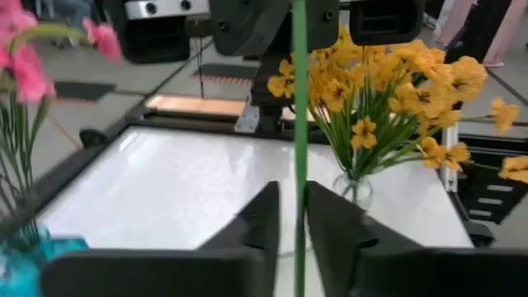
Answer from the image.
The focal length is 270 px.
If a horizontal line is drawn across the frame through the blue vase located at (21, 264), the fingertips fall above it.
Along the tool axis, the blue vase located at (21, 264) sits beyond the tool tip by 12.7 cm.
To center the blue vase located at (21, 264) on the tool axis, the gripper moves 27.2 cm left and 15.5 cm down.
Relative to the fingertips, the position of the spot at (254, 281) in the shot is lower.
